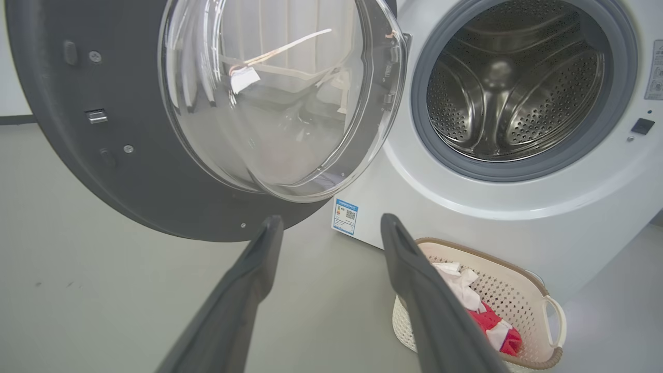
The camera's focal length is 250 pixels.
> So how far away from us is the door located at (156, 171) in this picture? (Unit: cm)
Close to 25.4 centimeters.
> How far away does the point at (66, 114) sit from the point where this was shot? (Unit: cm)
Somewhere near 19.1 centimeters.
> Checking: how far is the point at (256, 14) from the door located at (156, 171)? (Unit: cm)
About 18.4 centimeters.
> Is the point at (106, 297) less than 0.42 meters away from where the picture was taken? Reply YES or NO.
NO
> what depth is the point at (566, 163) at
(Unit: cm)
It's about 42.3 centimeters away.
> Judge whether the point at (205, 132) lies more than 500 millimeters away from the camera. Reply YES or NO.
NO
